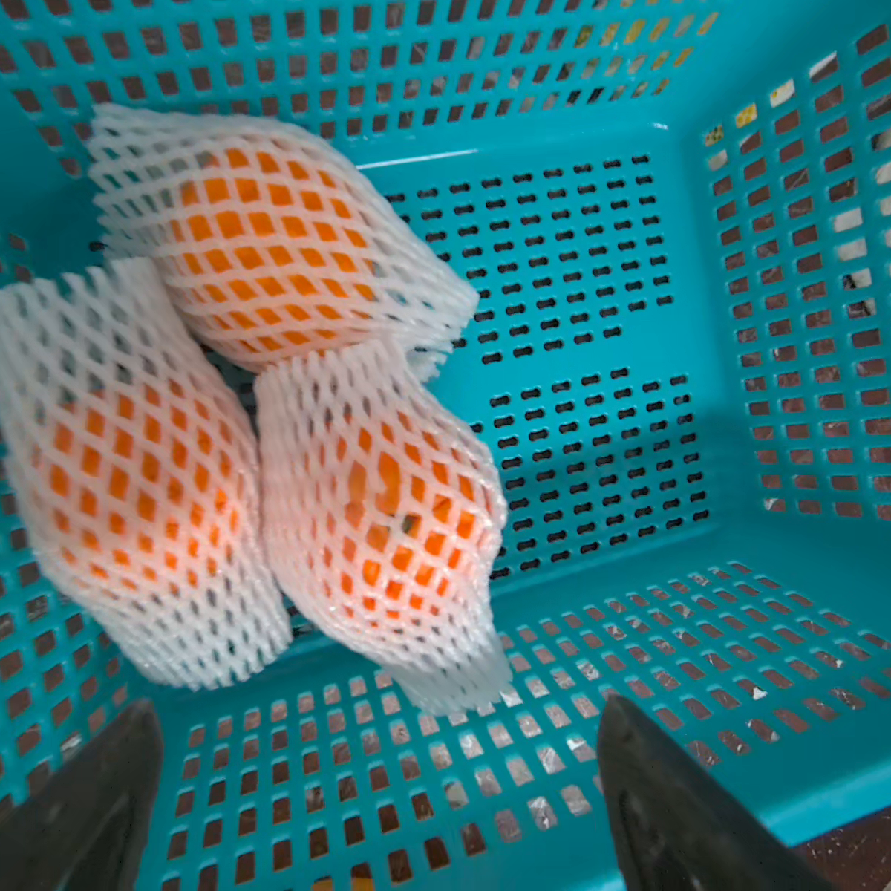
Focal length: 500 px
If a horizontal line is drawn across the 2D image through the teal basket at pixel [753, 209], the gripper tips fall below it.
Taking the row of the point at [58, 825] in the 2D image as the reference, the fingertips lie above it.
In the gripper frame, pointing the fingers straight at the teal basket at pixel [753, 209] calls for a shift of 0.164 meters to the right and 0.076 meters up.
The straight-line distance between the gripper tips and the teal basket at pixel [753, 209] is 0.250 meters.
